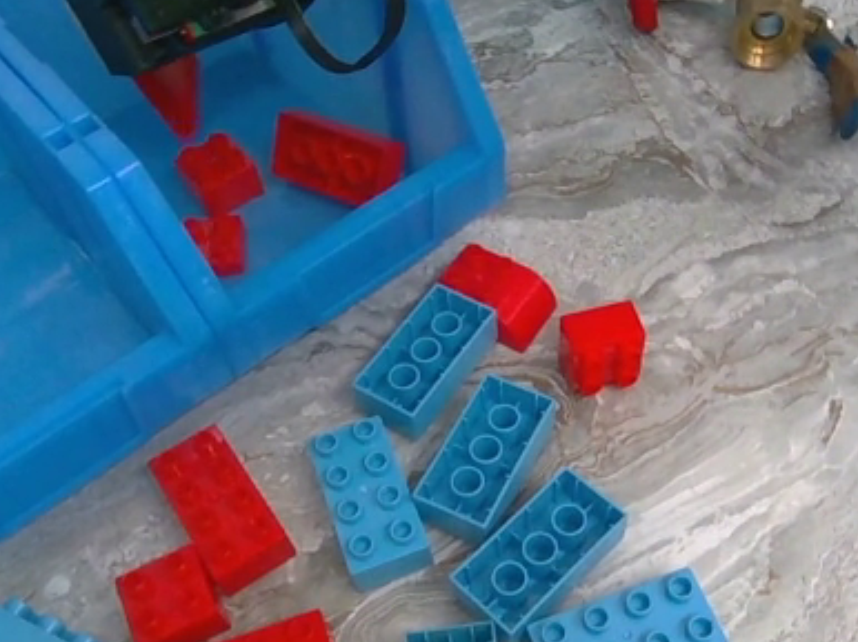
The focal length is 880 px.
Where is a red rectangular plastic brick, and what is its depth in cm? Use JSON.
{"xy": [236, 534], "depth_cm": 33.5}
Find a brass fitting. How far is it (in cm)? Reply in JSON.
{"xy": [770, 21], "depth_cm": 47.3}
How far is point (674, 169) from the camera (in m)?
0.448
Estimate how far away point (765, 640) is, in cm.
32.0
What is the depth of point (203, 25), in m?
0.339
